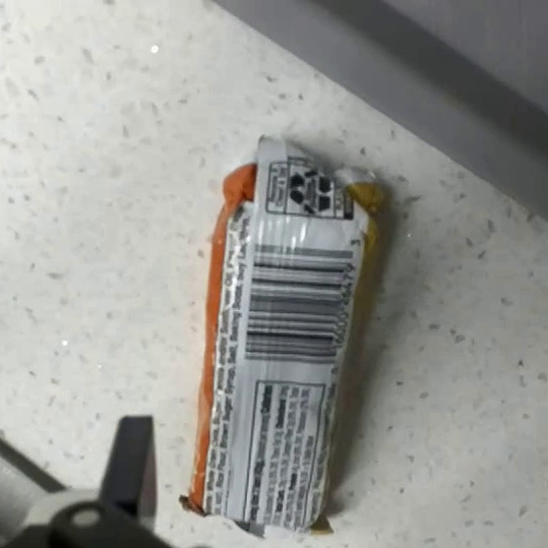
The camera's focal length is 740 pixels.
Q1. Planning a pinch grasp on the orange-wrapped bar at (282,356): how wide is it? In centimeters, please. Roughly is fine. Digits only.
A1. 4

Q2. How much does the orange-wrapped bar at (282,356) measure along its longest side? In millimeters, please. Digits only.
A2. 109

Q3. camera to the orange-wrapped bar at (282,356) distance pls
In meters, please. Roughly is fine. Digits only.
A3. 0.20

